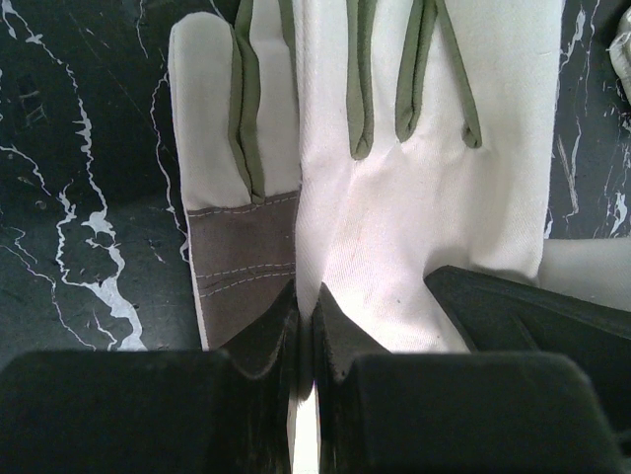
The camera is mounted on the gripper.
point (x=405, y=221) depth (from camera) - 0.18 meters
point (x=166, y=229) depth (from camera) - 0.17 meters
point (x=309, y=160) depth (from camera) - 0.13 meters
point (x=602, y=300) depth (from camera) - 0.15 meters
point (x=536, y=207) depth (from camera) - 0.16 meters
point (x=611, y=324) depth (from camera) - 0.13 meters
